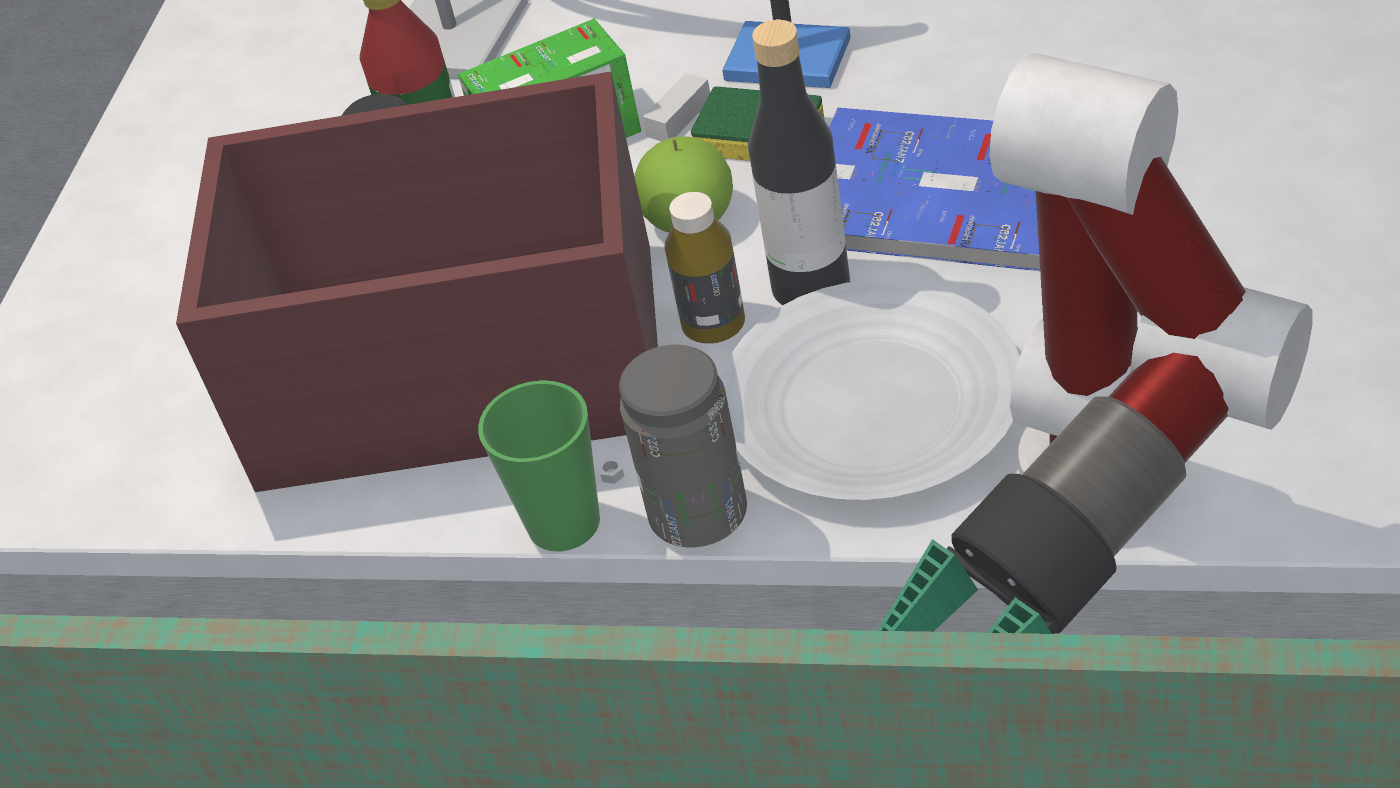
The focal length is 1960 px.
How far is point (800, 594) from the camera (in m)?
2.145
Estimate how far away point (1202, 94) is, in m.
1.566
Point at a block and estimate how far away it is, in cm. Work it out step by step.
Pixel: (676, 107)
Edge pixels: (648, 136), (706, 79)
Apparent span = sqrt((706 - 648)**2 + (136 - 79)**2) = 81 px
Actual span ~ 7.1 cm
Depth = focal length * actual span / apparent span = 1960 * 7.1 / 81 = 171.8 cm
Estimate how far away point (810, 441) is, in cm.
136.1
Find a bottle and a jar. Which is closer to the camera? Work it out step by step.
Bottle: pixel (794, 173), depth ~ 136.3 cm
Jar: pixel (682, 445), depth ~ 123.6 cm
Comparison: 123.6 < 136.3
Answer: jar
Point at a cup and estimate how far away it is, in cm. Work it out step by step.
Pixel: (554, 478)
Edge pixels: (515, 386), (590, 537)
Apparent span = sqrt((590 - 515)**2 + (537 - 386)**2) = 169 px
Actual span ~ 11.6 cm
Depth = focal length * actual span / apparent span = 1960 * 11.6 / 169 = 134.5 cm
